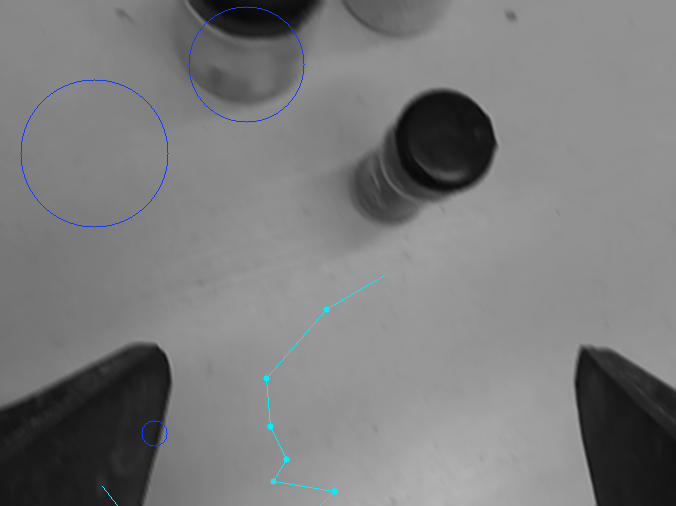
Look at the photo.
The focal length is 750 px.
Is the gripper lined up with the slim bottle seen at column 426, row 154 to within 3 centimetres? No.
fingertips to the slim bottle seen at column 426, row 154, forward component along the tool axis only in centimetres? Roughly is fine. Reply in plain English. 14 centimetres along the approach axis.
